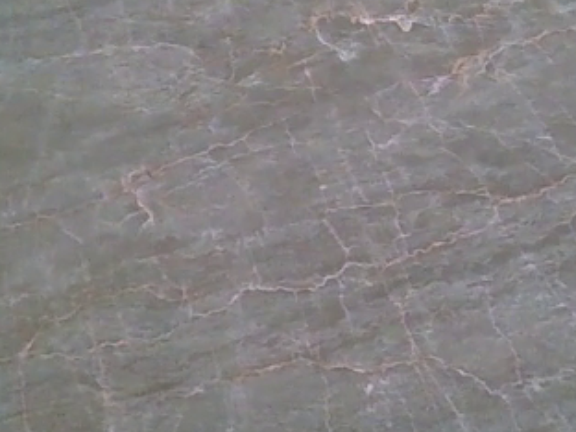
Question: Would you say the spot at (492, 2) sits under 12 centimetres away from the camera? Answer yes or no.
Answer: No.

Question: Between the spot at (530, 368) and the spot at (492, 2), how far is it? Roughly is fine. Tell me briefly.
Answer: Taking depth into account, the spot at (492, 2) and the spot at (530, 368) are 14 centimetres apart.

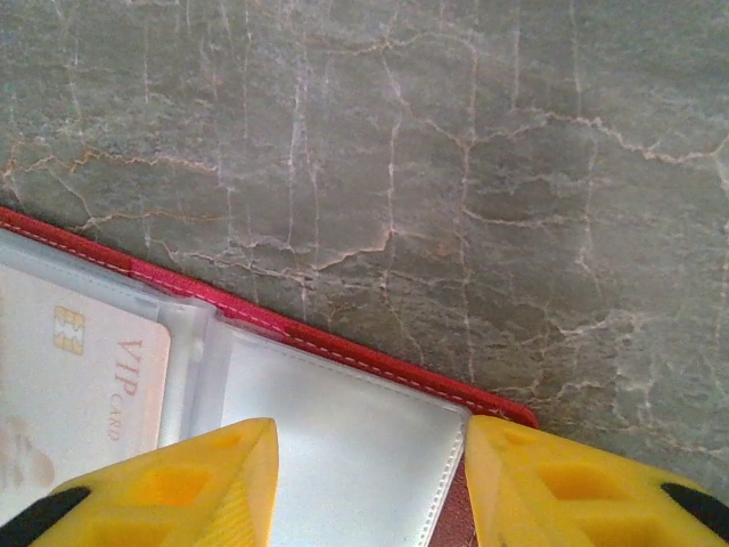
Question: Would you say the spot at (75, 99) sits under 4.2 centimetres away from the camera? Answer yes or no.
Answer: No.

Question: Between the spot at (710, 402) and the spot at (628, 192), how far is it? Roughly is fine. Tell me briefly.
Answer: Taking depth into account, the spot at (628, 192) and the spot at (710, 402) are 4 centimetres apart.

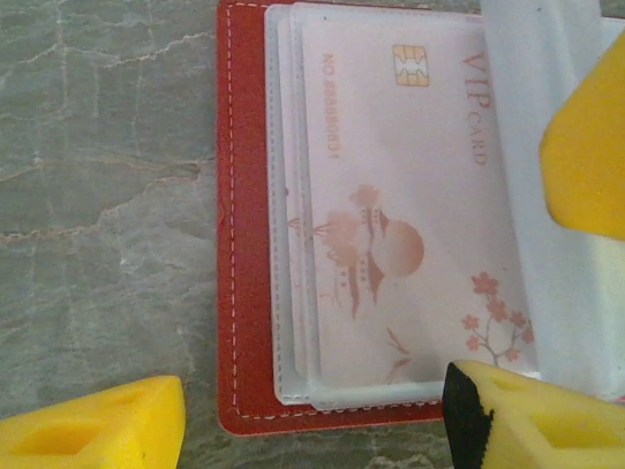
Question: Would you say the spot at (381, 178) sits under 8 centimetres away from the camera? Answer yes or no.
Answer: No.

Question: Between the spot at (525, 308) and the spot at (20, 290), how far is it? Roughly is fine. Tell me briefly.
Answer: Taking depth into account, the spot at (20, 290) and the spot at (525, 308) are 11 centimetres apart.

